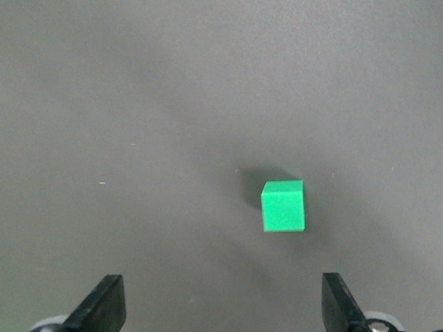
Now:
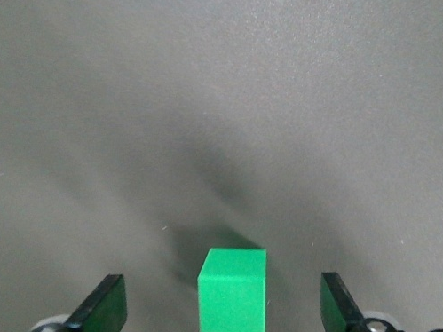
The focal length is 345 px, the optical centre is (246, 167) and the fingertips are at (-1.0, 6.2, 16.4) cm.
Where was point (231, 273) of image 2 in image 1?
[280, 192]
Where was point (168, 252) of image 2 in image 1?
[238, 185]
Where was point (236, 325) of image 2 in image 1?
[286, 222]
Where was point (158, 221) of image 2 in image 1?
[231, 167]
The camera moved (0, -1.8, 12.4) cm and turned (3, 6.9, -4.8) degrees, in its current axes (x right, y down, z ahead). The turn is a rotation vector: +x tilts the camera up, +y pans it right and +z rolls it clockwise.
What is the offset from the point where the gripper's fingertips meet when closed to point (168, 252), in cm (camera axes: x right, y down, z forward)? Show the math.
Same point in image 1: (238, 185)
Lens distortion: small
Corrected for the turn = (238, 185) rotated by (-3, -6.9, 4.8) degrees = (194, 201)
Disparity in y = 201 - 252 = -51 px
Pixels from centre = 201 - 167 = 34 px
Depth = (focal length * move down - pixels from centre * move ahead) / disparity = (345 * (-1.8) - 34 * 12.4) / (-51) = (-621 - 421.6) / (-51) = -1042.6 / (-51) = 20.4 cm
Right of the camera = (x - centre x) * depth / focal length = (168 - 246) * 20.4 / 345 = -4.6 cm
Down from the camera = (y - centre y) * depth / focal length = (252 - 167) * 20.4 / 345 = 5.0 cm
From the fingertips = (right, down, depth) - fingertips = (-4.6, 5.0, 20.4) - (-1.0, 6.2, 16.4) = (-3.6, -1.2, 4.0) cm
Between the fingers? no
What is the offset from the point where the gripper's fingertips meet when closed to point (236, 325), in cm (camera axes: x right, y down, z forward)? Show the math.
Same point in image 1: (286, 222)
Lens distortion: small
Corrected for the turn = (286, 222) rotated by (-3, -6.9, 4.8) degrees = (239, 242)
Disparity in y = 242 - 325 = -83 px
Pixels from centre = 242 - 167 = 75 px
Depth = (focal length * move down - pixels from centre * move ahead) / disparity = (345 * (-1.8) - 75 * 12.4) / (-83) = (-621 - 930) / (-83) = -1551 / (-83) = 18.7 cm
Right of the camera = (x - centre x) * depth / focal length = (236 - 246) * 18.7 / 345 = -0.5 cm
Down from the camera = (y - centre y) * depth / focal length = (325 - 167) * 18.7 / 345 = 8.6 cm
From the fingertips = (right, down, depth) - fingertips = (-0.5, 8.6, 18.7) - (-1.0, 6.2, 16.4) = (0.5, 2.4, 2.3) cm
Between the fingers? no
